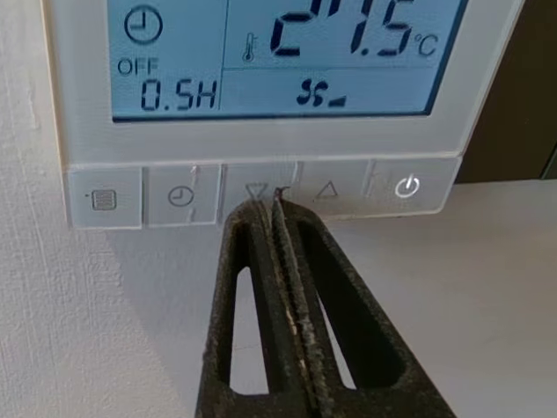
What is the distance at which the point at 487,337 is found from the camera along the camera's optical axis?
0.669 feet

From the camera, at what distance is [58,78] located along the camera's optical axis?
0.329 ft

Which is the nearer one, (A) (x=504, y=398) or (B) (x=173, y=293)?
(B) (x=173, y=293)

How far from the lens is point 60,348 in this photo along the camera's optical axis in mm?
157

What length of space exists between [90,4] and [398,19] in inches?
2.23

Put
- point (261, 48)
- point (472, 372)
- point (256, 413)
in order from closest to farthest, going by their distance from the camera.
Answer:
point (256, 413), point (261, 48), point (472, 372)

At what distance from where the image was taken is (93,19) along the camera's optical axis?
96 millimetres

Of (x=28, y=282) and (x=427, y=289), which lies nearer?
(x=28, y=282)

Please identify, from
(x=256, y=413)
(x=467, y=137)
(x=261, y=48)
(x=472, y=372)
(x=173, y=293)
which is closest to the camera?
(x=256, y=413)

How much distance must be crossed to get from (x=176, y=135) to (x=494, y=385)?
0.168 metres

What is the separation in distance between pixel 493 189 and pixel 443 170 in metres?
0.038

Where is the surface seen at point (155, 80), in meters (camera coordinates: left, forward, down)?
(0.023, 0.107, -0.024)

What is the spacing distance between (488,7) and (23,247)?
115 millimetres

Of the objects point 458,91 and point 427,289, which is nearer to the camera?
point 458,91

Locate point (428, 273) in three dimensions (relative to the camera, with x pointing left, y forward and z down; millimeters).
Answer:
(-44, 179, 20)

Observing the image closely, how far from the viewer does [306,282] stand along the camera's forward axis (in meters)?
0.102

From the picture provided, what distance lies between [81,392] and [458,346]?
0.128 metres

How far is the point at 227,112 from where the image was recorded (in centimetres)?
11.4

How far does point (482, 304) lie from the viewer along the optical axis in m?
0.193

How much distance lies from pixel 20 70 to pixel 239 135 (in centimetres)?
4.8

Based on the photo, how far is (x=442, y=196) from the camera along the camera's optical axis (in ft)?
0.458

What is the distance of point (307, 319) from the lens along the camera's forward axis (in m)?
0.094

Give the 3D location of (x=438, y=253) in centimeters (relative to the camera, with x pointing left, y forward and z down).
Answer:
(-4.6, 17.5, 1.4)
